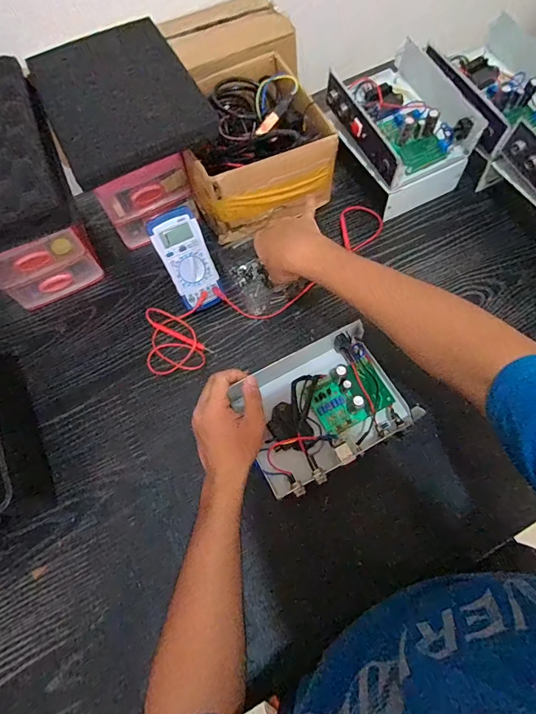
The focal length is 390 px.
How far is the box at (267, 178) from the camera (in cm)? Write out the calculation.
Edge pixels: (222, 70), (286, 215)
Actual span: about 24.8 cm
Span in the image = sqrt((286 - 222)^2 + (215 - 70)^2) = 158 px
Distance = focal length * actual span / span in the image = 390 * 24.8 / 158 = 61.2 cm
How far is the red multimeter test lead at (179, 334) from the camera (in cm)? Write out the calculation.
Edge pixels: (202, 293), (202, 367)
Actual span: about 10.7 cm
Span in the image = 367 - 293 = 74 px
Distance = focal length * actual span / span in the image = 390 * 10.7 / 74 = 56.4 cm
